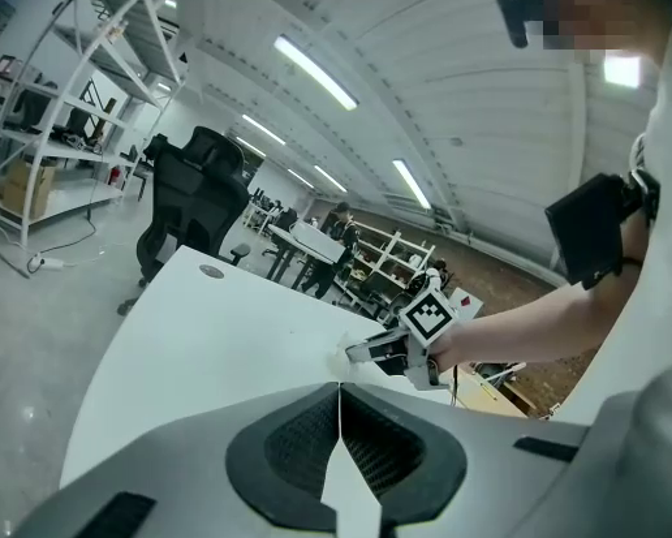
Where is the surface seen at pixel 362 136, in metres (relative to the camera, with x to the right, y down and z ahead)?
(0.462, -2.333, 3.131)

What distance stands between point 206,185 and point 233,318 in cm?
67.9

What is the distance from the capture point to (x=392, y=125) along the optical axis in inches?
89.97

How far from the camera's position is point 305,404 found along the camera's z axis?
0.07 meters

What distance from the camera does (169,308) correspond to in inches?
8.58

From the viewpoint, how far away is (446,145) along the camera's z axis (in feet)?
7.18

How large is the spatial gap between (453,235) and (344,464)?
4.45 meters

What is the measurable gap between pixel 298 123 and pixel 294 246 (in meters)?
3.09

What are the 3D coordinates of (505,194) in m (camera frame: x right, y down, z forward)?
(2.288, -1.063, 2.132)

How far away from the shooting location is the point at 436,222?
3.98 meters

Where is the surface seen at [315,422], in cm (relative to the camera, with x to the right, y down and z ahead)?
(-0.9, 7.1, 7.4)

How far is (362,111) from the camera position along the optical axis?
2497mm

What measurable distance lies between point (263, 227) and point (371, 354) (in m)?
5.09

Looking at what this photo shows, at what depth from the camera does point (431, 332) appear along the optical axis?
25.7cm

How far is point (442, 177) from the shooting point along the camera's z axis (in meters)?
2.79

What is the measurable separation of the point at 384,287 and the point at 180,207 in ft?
12.07

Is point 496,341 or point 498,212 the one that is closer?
point 496,341

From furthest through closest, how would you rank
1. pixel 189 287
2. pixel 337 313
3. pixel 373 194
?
pixel 373 194 → pixel 337 313 → pixel 189 287

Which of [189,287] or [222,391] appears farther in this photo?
[189,287]

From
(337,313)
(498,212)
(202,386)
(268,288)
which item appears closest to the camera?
(202,386)

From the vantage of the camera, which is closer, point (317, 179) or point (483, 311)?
point (483, 311)

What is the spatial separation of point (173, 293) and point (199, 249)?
2.345ft

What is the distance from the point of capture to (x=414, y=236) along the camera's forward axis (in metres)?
4.44
